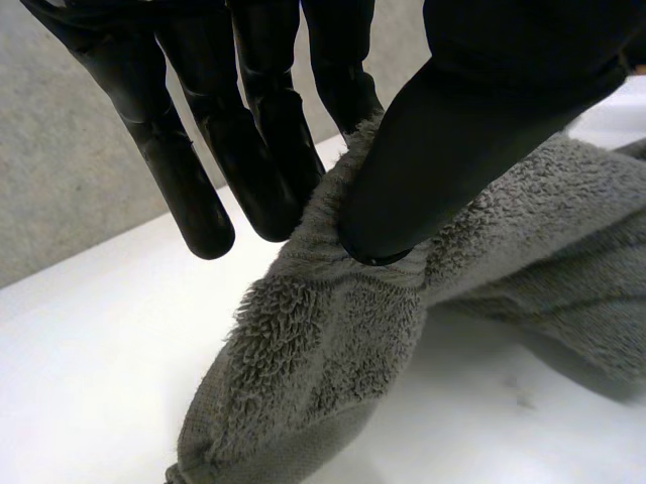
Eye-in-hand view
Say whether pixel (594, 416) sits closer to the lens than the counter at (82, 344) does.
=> yep
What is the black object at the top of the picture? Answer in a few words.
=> A robotic hand
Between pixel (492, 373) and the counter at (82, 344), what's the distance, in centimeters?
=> It's about 46.6 centimetres.
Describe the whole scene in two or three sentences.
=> A black robotic hand reaches down from the top and pinches a fuzzy grey towel. The towel lies bunched up on a smooth white surface. Behind it is a plain, mottled grey background.
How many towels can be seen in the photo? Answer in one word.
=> One
